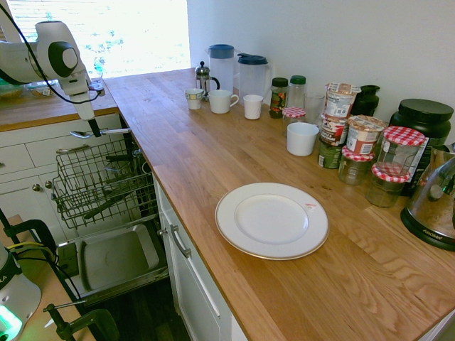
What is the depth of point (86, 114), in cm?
80.1
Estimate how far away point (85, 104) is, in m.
0.788
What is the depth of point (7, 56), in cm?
66.1
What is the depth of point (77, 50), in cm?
77.5
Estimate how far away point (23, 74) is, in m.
0.683
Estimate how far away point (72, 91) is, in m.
0.765
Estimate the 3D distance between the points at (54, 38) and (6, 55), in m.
0.117
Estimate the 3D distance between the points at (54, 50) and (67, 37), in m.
0.097
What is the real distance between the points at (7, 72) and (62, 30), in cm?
17.6
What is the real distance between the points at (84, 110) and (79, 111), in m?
0.014
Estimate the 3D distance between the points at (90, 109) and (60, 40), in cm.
18.6
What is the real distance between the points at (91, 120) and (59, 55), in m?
0.249
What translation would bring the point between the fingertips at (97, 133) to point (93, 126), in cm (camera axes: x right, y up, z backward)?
0.2, 2.1, 3.5
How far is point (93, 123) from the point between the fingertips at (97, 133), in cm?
5.1
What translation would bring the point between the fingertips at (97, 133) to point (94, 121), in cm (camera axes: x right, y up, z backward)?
1.1, 3.4, 4.2
